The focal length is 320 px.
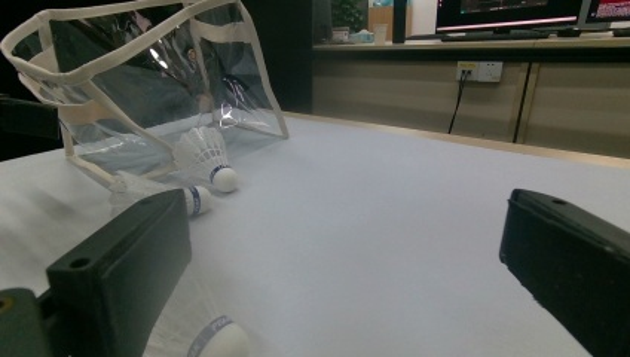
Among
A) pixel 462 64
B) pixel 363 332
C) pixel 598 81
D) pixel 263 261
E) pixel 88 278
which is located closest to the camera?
pixel 88 278

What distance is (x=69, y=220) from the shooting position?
302mm

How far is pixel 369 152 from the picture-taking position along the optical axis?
42.0cm

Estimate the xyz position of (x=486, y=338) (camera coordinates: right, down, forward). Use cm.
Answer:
(8.7, 8.2, 16.3)

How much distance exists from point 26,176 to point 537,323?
1.816 ft

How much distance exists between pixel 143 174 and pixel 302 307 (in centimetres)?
27.7

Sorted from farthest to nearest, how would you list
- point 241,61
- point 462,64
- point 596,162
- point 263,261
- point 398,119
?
point 398,119, point 462,64, point 241,61, point 596,162, point 263,261

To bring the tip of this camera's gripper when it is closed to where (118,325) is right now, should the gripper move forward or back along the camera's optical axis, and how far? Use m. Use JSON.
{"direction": "back", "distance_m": 0.055}

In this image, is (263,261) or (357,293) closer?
(357,293)

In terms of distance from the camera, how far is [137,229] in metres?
0.07

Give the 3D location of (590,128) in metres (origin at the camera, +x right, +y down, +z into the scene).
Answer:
(1.009, -0.180, 1.171)

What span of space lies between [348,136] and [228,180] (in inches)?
8.49

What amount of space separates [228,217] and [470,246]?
200mm

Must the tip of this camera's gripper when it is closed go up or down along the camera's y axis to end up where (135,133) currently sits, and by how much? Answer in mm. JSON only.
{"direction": "up", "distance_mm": 51}

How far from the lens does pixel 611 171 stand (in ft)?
1.08

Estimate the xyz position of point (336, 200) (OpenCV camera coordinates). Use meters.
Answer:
(0.021, 0.021, 0.310)

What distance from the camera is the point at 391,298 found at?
0.633ft

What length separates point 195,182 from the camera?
0.37 metres

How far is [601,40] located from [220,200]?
54.04 inches

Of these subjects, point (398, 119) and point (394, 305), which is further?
point (398, 119)

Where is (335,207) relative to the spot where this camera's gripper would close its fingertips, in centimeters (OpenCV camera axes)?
(1.0, 2.1, 18.4)

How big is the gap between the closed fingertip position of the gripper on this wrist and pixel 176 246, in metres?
0.06

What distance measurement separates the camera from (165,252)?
75 mm

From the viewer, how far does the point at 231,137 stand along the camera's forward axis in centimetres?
51.8

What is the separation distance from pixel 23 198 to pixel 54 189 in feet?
0.09

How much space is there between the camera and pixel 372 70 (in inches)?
63.54

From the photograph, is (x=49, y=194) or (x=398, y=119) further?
(x=398, y=119)
